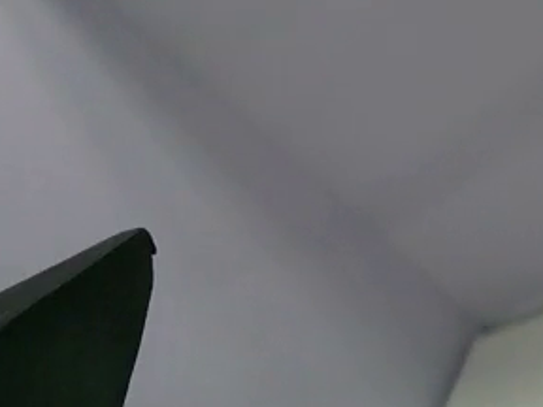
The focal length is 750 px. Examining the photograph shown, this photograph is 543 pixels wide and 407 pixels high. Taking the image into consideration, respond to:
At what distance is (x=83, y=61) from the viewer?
3.323 feet

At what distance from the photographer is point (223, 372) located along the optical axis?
0.96 m

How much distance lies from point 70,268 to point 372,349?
961 mm

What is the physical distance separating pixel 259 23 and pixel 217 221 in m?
0.27

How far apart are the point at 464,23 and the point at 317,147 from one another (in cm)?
33.1

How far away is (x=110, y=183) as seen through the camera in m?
0.98

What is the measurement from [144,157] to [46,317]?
2.983 feet

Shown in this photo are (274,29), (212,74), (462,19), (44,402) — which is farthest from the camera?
(212,74)

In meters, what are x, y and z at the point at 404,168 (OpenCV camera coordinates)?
(0.181, -0.047, 0.997)

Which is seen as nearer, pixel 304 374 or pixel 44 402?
pixel 44 402

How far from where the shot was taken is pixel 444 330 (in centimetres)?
110.7

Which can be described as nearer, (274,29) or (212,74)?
(274,29)

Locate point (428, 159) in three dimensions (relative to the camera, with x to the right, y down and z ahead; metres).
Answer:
(0.206, -0.058, 0.957)

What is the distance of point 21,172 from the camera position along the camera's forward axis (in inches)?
37.00

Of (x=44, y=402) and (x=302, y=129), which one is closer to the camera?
(x=44, y=402)

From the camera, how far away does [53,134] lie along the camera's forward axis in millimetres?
969

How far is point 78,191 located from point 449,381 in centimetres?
57.9

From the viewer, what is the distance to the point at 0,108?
0.95 meters

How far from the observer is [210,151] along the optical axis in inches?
41.36

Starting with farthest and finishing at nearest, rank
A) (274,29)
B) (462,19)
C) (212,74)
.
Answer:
(212,74)
(274,29)
(462,19)

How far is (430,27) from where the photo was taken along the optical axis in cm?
80.8

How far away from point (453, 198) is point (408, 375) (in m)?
0.27

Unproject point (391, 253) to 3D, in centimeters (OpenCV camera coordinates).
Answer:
(18.1, 7.5, 111.6)
